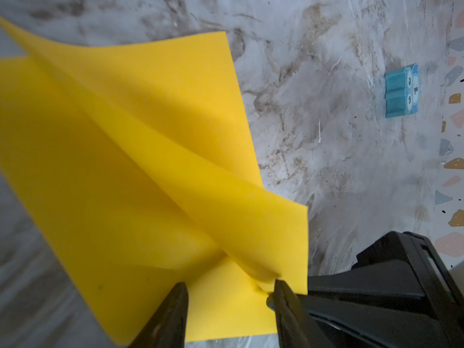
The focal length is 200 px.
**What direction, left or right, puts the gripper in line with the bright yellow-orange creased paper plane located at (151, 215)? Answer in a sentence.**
It's left for the bright yellow-orange creased paper plane.

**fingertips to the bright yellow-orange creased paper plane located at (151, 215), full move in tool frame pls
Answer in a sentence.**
Go 1.3 inches to the left, 1.5 inches up and 0.4 inches forward.

